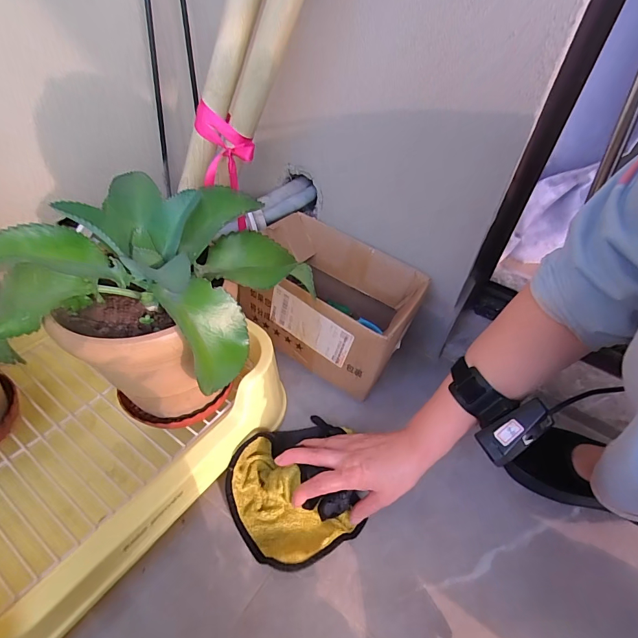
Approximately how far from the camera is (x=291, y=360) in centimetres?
57.1

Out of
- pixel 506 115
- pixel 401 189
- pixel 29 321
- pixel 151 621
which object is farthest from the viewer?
pixel 401 189

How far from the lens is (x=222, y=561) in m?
0.39

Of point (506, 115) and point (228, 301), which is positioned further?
point (506, 115)

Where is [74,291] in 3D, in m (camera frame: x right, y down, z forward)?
(-0.212, -0.023, 0.331)

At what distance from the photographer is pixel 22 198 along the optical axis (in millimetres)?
476

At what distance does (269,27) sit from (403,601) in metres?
0.60

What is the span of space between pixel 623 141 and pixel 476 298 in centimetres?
29.3

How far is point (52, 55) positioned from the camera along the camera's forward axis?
43.9cm

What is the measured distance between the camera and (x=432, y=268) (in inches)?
20.45

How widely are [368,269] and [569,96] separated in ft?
1.06

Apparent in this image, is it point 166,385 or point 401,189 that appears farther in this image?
point 401,189

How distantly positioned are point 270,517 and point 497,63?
0.54 meters

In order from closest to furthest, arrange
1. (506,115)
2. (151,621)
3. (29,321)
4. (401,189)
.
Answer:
(29,321)
(151,621)
(506,115)
(401,189)

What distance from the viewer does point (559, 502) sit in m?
0.45

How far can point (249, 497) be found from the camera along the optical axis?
43.0 cm

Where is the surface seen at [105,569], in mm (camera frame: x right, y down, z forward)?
(-197, 232, 342)

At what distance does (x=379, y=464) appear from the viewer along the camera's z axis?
389 mm

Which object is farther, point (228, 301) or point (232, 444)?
point (232, 444)

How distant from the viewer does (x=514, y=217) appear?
1.885ft

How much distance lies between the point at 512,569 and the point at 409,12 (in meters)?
0.61

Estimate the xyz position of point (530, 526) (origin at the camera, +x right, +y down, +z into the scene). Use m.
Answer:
(0.257, 0.252, 0.430)

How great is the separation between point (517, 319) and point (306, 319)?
0.25 metres
